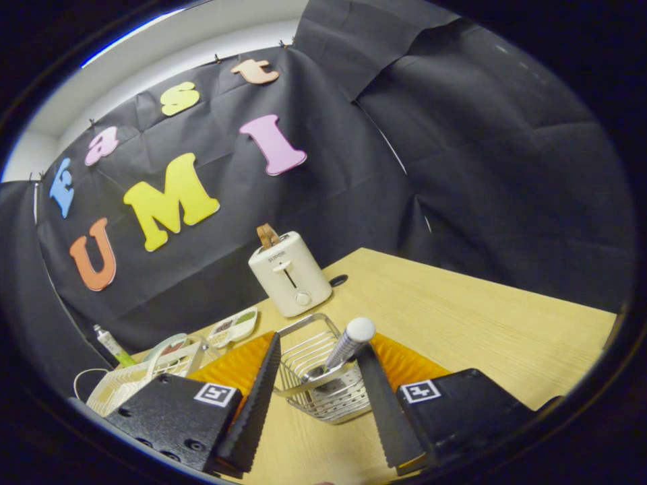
Could you estimate how far the white two-slot toaster located at <290, 273> is from the camera, in cm? Number only. 39.0
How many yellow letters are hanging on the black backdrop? There are two yellow letters on the backdrop.
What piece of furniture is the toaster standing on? The toaster is standing on a light wooden table.
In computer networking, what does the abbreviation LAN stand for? Local area network
I need the actual distance from the spot at <381, 319> to the white two-slot toaster located at <290, 273>, not the on-screen one. (Unit: cm) Number only. 19.0
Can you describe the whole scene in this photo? A black two-jawed gripper with orange parts reaches over a light wooden table that holds a cream toaster, a metal wire basket and a pale basket of items. Behind the table, colorful letters spelling "Fast UMI" hang on a black cloth backdrop.
